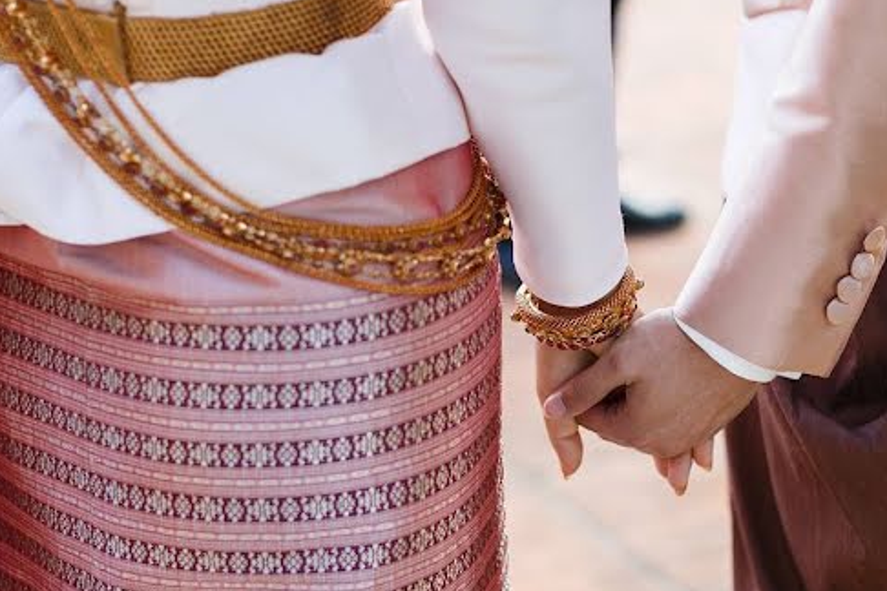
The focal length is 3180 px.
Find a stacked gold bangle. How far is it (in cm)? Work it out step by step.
Pixel: (581, 320)
Endpoints: (511, 318), (637, 307)
Apparent span = √((637 − 511)² + (318 − 307)²) = 126 px
True span ≈ 8.2 cm
Distance = focal length × true span ÷ apparent span = 3180 × 8.2 ÷ 126 = 207.0 cm
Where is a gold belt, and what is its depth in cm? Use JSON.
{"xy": [177, 35], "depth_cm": 185.0}
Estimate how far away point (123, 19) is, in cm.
184.4
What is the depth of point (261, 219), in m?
1.86
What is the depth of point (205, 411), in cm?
187.7
